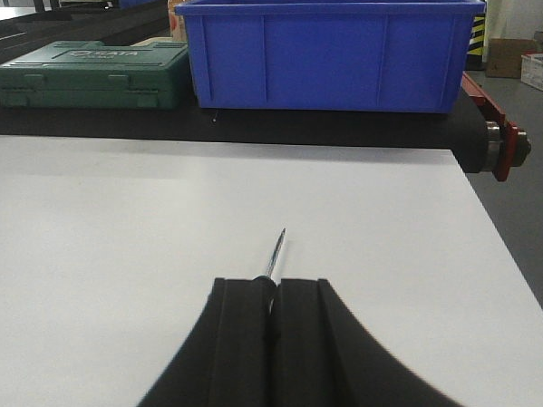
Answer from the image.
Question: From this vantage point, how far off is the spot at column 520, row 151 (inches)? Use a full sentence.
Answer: The depth of the spot at column 520, row 151 is 28.1 inches.

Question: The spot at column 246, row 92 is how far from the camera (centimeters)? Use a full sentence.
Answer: The distance from the camera to the spot at column 246, row 92 is 78.1 centimeters.

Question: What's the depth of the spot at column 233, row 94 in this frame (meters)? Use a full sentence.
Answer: The distance between the lens and the spot at column 233, row 94 is 0.787 meters.

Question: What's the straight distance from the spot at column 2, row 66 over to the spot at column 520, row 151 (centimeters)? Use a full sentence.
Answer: Measured in 3D, the distance from the spot at column 2, row 66 to the spot at column 520, row 151 is 90.5 centimeters.

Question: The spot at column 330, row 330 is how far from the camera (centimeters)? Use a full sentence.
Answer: The spot at column 330, row 330 is at a depth of 9.2 centimeters.

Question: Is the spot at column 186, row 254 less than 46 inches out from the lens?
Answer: yes

